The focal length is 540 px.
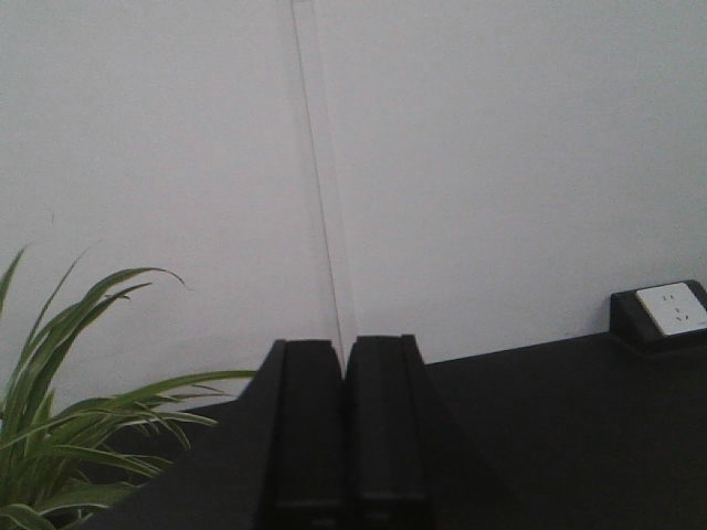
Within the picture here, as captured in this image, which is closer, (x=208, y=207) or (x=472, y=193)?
(x=208, y=207)

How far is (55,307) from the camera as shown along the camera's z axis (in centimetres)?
77.4

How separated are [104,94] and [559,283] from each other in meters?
0.725

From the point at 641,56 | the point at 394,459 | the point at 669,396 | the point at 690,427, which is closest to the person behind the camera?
the point at 394,459

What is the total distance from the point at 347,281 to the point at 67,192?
1.330ft

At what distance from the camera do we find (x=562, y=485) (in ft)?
1.997

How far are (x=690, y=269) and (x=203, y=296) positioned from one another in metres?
0.786

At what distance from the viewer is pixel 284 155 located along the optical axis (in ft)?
2.487

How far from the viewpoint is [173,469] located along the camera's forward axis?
0.249 feet

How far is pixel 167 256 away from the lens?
774mm

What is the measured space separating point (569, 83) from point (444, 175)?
8.69 inches

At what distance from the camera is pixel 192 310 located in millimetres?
802

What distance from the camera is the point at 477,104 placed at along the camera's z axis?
0.781 m

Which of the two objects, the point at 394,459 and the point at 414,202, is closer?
the point at 394,459

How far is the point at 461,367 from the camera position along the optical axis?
864 millimetres

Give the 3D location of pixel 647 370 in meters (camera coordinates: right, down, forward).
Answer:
(0.442, 0.185, 0.797)

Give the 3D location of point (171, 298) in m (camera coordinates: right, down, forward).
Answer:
(-0.249, 0.081, 0.793)

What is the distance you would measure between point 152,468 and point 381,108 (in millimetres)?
530

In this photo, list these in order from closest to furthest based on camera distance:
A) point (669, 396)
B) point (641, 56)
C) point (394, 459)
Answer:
point (394, 459)
point (669, 396)
point (641, 56)

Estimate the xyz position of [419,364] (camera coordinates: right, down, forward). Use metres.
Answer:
(0.015, 0.024, 0.106)

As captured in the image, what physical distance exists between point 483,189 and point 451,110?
0.419 ft

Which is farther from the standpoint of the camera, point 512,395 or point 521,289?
point 521,289

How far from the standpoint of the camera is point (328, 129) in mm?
757
